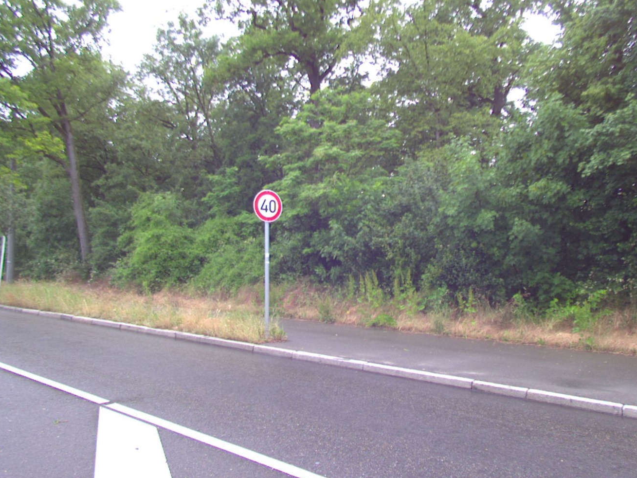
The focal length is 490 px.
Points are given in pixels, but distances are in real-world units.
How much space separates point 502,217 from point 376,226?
346cm

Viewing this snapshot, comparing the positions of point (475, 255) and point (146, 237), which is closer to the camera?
point (475, 255)

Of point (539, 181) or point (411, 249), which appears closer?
point (539, 181)

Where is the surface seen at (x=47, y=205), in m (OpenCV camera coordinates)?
(-17.16, -2.06, 31.18)

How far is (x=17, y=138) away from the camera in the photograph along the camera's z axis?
85.6 ft

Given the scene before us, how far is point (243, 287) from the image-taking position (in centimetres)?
1759

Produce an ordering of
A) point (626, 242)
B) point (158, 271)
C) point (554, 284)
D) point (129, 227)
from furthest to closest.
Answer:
point (129, 227) > point (158, 271) > point (554, 284) > point (626, 242)

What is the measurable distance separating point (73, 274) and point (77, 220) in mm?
3547

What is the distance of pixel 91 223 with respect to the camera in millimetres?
28598

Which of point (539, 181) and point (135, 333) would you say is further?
point (539, 181)

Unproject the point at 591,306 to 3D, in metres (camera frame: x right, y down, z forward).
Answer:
(5.55, 1.35, 9.74)

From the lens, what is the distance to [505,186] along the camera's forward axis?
11.9 m

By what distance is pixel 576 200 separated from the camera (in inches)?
412

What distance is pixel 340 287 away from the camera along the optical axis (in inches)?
611

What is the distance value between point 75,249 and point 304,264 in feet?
67.0

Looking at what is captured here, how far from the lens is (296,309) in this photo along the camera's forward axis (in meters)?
15.2

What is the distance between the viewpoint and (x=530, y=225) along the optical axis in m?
10.9

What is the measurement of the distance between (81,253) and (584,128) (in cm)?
2980

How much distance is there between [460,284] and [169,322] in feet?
23.6

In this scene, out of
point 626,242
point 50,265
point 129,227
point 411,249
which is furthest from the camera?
point 50,265

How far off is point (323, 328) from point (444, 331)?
2894 millimetres

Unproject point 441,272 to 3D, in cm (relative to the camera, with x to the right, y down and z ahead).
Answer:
(323, 87, 1268)

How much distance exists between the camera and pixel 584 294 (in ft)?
36.4
